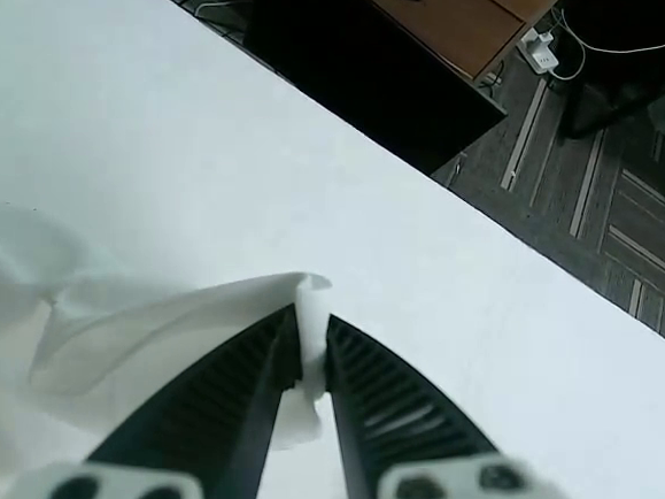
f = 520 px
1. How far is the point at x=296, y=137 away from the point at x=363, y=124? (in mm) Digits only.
847
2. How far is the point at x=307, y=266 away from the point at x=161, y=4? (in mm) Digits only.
223
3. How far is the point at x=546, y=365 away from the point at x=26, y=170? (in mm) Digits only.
369
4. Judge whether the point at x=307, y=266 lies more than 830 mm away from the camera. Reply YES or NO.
NO
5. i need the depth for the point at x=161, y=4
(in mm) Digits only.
383
